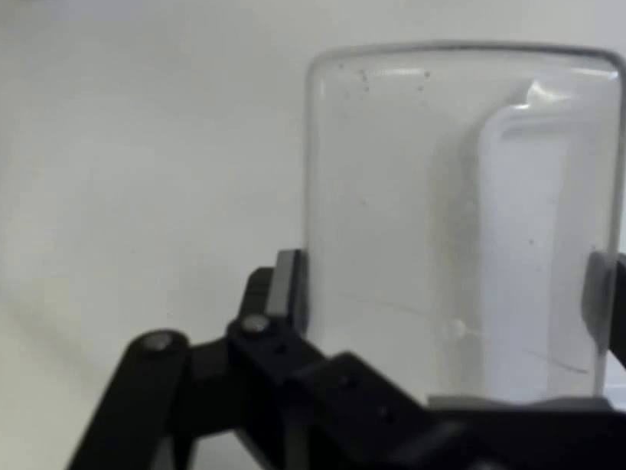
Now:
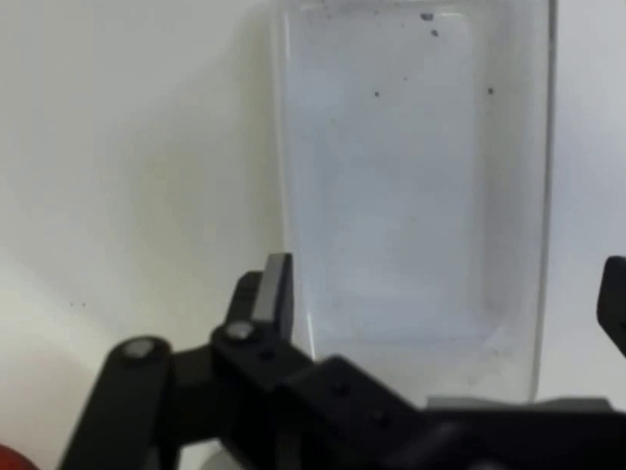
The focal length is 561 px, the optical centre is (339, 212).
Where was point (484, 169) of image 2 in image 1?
out of view
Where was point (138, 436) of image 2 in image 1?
on the gripper
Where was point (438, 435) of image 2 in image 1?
on the gripper
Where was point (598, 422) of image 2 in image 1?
on the gripper
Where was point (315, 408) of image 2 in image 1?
on the gripper
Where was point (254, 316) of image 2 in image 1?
on the gripper
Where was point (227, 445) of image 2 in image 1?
on the gripper
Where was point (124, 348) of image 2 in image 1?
on the gripper
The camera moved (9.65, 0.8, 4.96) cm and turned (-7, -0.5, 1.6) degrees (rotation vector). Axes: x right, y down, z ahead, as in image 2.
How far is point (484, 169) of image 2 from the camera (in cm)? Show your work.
Match in image 1: out of view, so can't triangulate
Depth by eye ≈ 24.0 cm
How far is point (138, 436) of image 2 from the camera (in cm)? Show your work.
Match in image 1: it moves with the camera, so can't triangulate
Depth by eye ≈ 8.8 cm
